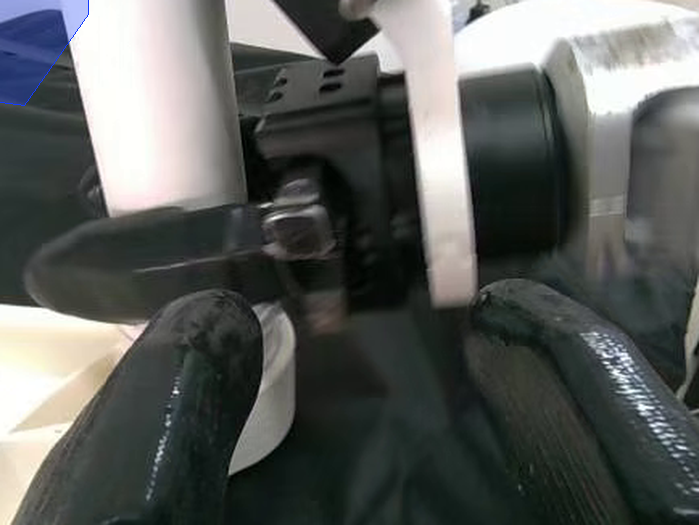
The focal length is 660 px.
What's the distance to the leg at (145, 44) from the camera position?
approximately 13.6 centimetres
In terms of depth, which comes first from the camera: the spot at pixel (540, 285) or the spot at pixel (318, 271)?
the spot at pixel (540, 285)
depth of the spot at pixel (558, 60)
approximately 13.5 centimetres
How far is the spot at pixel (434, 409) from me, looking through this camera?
approximately 20.8 centimetres
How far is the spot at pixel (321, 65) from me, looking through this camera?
approximately 15.2 centimetres
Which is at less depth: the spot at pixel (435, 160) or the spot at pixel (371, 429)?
the spot at pixel (435, 160)
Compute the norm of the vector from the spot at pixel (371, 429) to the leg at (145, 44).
approximately 12.7 centimetres
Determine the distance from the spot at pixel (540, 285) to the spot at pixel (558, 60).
approximately 6.1 centimetres
